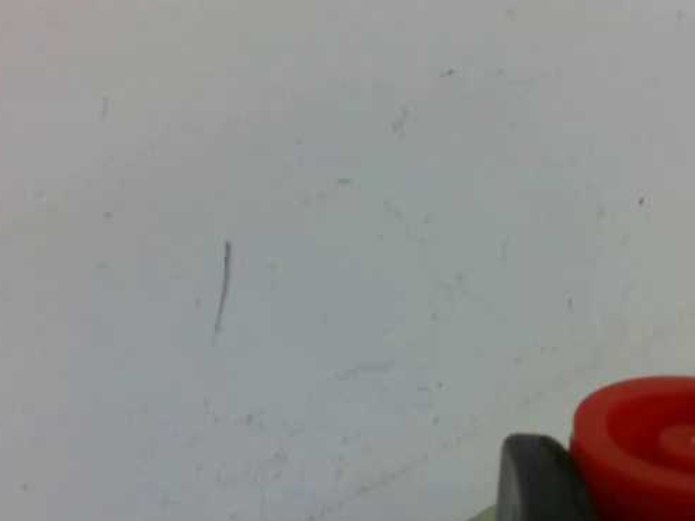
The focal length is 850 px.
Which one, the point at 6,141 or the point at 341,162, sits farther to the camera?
the point at 341,162

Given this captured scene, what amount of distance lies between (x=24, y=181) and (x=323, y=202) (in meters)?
0.096

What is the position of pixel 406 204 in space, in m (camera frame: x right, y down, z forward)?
(0.021, -0.020, 0.305)

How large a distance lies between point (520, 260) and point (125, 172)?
0.566 feet

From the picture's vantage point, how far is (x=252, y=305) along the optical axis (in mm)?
281

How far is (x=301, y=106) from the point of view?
26.9 centimetres

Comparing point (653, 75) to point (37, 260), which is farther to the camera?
point (653, 75)

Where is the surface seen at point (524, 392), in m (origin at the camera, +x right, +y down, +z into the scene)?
(0.078, 0.059, 0.378)

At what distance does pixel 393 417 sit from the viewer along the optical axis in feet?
1.102

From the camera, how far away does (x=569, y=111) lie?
1.111ft

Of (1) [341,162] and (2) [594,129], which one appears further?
(2) [594,129]

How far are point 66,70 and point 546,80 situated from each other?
0.589ft

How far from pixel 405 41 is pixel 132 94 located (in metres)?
0.094

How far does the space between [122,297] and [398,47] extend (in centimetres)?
11.9

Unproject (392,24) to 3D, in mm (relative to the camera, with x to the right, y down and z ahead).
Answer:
(14, -76, 279)

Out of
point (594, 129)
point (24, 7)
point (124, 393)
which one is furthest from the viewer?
point (594, 129)

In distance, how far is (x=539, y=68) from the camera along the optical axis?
32.2 centimetres

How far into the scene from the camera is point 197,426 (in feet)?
0.930

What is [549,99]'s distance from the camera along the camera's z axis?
13.00 inches

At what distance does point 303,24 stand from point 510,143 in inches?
4.03

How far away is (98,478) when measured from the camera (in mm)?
268

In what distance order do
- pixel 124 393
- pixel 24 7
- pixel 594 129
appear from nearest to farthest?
pixel 24 7, pixel 124 393, pixel 594 129

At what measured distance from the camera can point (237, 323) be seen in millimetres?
280
